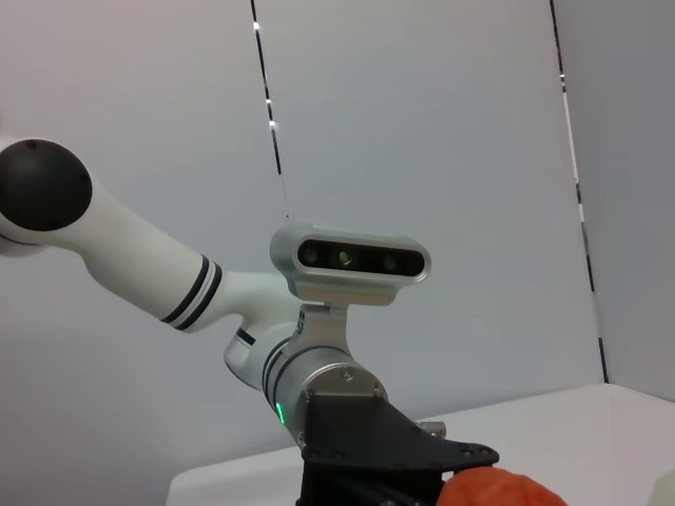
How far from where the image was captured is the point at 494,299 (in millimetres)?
876

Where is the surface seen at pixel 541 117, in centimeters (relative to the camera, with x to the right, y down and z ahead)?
(26.8, -18.7, 87.5)

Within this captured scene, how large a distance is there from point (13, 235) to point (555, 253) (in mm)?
700

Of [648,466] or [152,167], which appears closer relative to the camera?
[648,466]

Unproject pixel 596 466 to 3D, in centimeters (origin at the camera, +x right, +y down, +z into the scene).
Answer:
(24.3, 20.5, 62.3)

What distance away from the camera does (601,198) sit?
841mm

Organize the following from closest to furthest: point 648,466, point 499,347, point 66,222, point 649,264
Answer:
point 66,222 → point 648,466 → point 649,264 → point 499,347

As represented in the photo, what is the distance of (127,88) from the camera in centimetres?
80.7

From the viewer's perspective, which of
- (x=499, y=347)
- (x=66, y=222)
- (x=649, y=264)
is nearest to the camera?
(x=66, y=222)

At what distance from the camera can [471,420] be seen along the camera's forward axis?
2.683ft

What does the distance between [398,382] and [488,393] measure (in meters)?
0.128

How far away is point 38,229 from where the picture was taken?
1.229ft

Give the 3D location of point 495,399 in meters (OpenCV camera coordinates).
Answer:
(0.207, 0.198, 0.882)

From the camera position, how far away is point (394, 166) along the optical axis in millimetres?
854

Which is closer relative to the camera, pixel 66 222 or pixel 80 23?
pixel 66 222

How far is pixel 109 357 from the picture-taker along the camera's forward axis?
0.797 metres

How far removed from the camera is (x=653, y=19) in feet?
2.296

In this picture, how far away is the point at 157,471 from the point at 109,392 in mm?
117

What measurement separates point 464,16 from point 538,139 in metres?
0.193

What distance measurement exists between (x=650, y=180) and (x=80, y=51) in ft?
2.302

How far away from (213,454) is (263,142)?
40.8 centimetres

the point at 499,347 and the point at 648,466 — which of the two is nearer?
the point at 648,466

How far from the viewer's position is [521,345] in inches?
34.77
